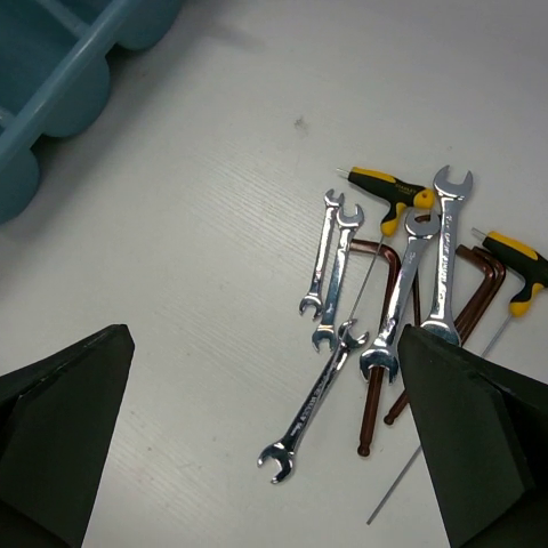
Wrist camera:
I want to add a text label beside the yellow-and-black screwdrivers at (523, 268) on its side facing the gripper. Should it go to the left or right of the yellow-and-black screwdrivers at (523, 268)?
left
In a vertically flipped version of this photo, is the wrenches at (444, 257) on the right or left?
right
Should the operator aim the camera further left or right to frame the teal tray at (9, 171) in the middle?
left
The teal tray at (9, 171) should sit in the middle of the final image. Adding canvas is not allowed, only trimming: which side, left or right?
right
